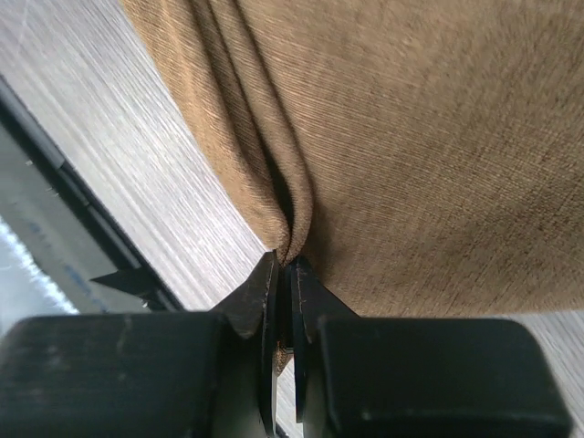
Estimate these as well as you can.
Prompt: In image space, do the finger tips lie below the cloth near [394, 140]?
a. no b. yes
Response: b.

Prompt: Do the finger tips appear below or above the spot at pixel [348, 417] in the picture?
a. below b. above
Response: b.

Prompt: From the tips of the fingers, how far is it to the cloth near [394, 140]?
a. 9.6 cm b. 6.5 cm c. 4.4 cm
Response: b.

